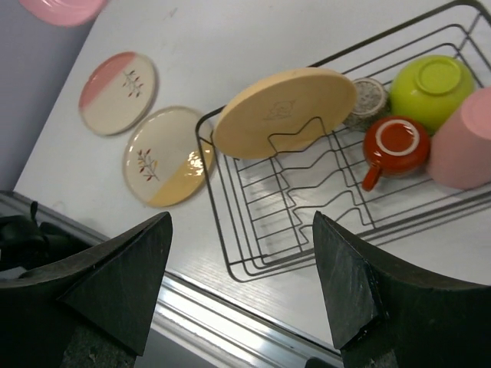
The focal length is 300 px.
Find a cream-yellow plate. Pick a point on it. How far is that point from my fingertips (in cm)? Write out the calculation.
Where the fingertips would meet: pixel (240, 220), depth ≈ 14.9 cm
Cream-yellow plate: pixel (278, 103), depth ≈ 35.9 cm
Ahead = object depth − fingertip depth = 35.9 − 14.9 = 21.0 cm
Right of the fingertips ≈ 3.8 cm
Down from the fingertips ≈ -11.2 cm
Total distance = √(ahead² + right² + down²) = √(21.0² + 3.8² + (-11.2)²) = 24.1 cm
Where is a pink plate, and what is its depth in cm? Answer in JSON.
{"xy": [69, 13], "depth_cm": 29.7}
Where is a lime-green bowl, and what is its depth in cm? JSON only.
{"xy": [432, 86], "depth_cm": 38.7}
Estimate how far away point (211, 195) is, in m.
0.472
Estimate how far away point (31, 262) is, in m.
0.516
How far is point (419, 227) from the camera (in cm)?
42.2
